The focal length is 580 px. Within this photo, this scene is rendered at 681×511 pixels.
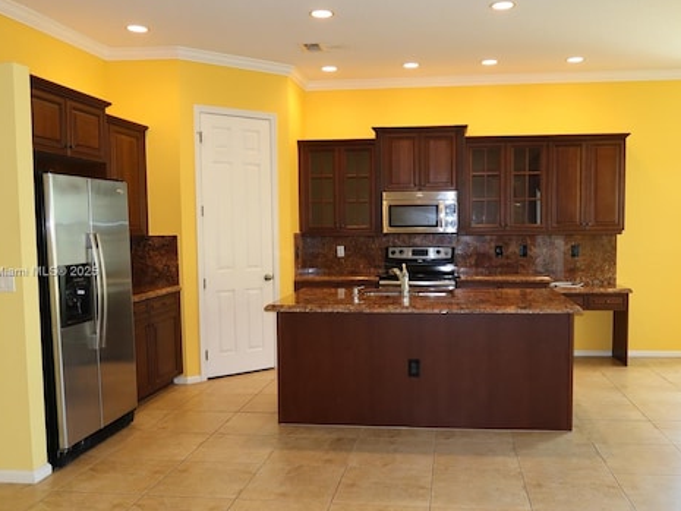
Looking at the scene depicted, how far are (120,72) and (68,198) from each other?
7.54ft

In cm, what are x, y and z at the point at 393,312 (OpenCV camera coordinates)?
(37, 40, 401)

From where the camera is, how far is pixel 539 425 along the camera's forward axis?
4.00 metres

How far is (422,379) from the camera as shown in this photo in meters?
4.12

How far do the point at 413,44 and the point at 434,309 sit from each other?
265cm

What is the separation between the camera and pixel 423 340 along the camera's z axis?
4.10 meters

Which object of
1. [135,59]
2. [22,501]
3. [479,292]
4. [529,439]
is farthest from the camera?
[135,59]

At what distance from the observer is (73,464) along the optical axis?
12.3 feet

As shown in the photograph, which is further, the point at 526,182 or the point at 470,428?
the point at 526,182

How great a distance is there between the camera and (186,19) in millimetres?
4667

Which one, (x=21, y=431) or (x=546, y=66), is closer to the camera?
(x=21, y=431)

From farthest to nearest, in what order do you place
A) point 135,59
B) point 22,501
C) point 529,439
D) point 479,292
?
point 135,59 > point 479,292 > point 529,439 > point 22,501

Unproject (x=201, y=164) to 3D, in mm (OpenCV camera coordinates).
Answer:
(-1295, -848, 5581)

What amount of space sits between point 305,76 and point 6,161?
3673mm

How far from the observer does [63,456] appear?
3.69 m

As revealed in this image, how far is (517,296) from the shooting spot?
14.2 feet

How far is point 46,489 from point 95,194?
71.8 inches

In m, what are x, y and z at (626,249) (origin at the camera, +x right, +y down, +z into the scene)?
(3.12, -0.06, 6.16)

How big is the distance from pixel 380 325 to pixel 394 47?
2.68 metres

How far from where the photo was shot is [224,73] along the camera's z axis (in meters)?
5.69

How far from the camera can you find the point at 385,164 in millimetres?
6239

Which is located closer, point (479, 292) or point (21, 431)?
point (21, 431)

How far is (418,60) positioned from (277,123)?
1544 millimetres
